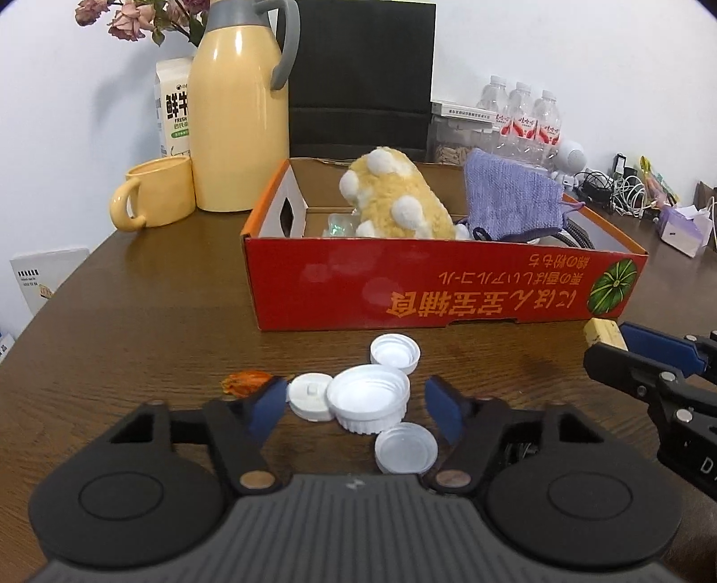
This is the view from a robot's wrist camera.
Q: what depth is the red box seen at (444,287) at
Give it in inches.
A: That's 8.3in.
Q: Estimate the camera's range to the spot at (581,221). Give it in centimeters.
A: The depth is 30.3cm.
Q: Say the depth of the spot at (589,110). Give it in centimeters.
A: 55.8cm.
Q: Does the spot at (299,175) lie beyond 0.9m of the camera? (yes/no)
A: no
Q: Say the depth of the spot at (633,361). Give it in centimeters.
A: It's 11.0cm away.
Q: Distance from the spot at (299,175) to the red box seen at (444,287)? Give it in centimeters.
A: 25.1cm or so.
